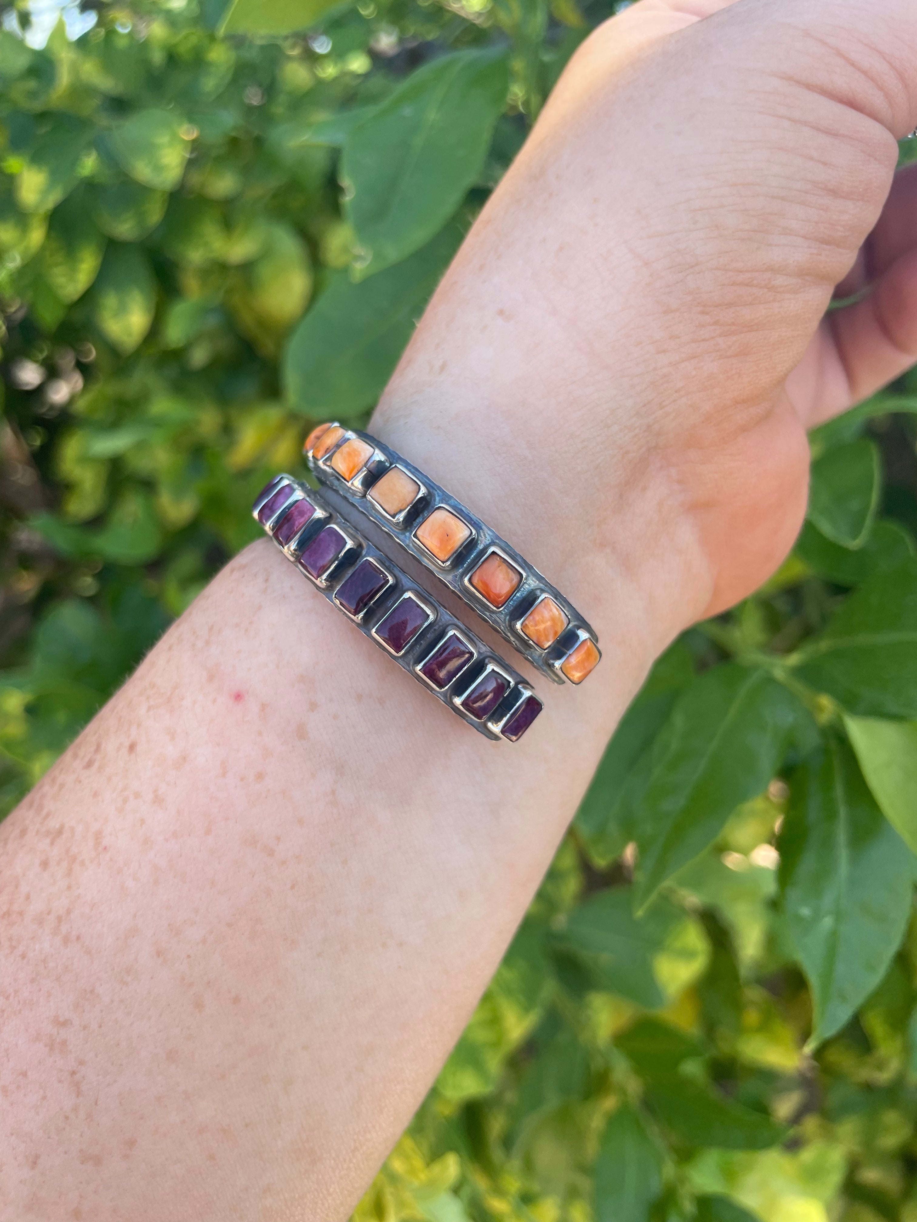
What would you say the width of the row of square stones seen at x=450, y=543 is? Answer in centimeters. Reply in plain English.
A gripper closing on the row of square stones seen at x=450, y=543 needs an opening of about 0.8 cm.
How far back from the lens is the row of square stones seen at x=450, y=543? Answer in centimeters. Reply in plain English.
In camera coordinates, the row of square stones seen at x=450, y=543 has a depth of 18.5 cm.
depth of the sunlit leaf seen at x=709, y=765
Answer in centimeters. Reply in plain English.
The distance between the lens and the sunlit leaf seen at x=709, y=765 is 22.6 cm.
